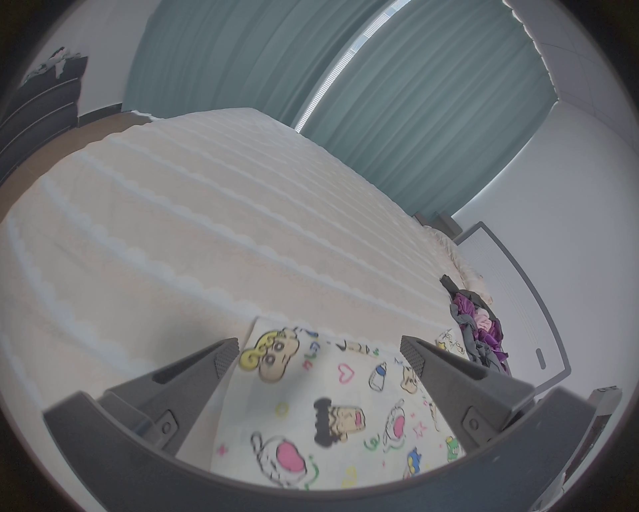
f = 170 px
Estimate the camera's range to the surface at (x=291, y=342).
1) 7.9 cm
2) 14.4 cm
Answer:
2)
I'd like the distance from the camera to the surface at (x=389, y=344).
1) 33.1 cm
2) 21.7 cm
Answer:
2)
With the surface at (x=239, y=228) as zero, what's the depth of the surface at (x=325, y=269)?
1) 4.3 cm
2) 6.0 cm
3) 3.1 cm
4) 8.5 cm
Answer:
1)
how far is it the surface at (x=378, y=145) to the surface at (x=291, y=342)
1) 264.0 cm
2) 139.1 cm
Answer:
2)
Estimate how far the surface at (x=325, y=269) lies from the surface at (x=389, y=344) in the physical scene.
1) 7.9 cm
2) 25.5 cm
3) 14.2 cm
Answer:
3)
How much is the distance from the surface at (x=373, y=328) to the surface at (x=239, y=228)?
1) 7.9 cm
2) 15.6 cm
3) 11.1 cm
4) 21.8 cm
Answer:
4)
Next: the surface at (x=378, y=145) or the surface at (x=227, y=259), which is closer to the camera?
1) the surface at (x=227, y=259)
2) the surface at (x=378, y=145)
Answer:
1)
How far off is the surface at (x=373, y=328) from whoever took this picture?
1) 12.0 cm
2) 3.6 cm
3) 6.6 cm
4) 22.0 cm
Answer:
4)
